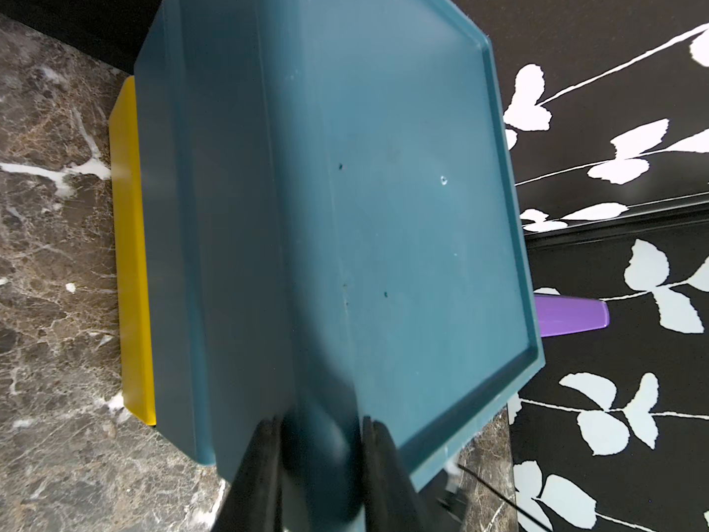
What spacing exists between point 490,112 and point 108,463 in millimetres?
342

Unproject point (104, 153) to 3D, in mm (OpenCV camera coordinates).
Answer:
(-196, -83, 243)

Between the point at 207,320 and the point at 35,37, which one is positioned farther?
the point at 35,37

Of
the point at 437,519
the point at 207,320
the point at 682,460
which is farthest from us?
the point at 682,460

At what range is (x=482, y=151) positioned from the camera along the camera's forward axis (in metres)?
0.202

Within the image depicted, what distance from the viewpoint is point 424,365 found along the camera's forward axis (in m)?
0.135

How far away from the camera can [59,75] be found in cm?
22.5

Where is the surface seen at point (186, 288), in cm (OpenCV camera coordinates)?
(-7.2, 0.9, 13.9)

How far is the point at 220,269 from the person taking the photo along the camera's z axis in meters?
0.115

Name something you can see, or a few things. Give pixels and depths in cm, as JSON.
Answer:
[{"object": "yellow strip", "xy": [132, 267], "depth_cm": 21.2}]

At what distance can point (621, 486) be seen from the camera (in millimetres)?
671

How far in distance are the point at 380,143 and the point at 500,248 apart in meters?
0.113

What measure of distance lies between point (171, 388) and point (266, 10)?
0.156 metres

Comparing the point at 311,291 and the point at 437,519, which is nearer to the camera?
the point at 311,291

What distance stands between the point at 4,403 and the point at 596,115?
571 millimetres

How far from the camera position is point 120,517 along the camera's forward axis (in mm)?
231

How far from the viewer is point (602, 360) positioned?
710 mm

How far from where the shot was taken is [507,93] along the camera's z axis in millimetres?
349
